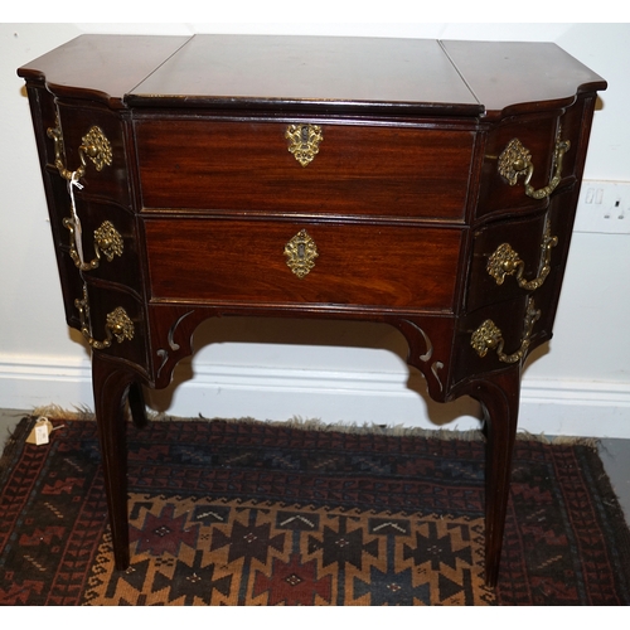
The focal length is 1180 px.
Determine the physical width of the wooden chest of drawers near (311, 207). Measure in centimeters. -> approx. 79.9 cm
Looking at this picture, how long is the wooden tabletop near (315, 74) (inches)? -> approx. 33.1 in
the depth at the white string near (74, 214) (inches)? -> approx. 68.7 in
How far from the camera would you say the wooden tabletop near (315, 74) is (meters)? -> approx. 1.709 m
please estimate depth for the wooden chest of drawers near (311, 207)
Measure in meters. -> approx. 1.659 m
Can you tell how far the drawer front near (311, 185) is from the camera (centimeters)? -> approx. 164.4 cm
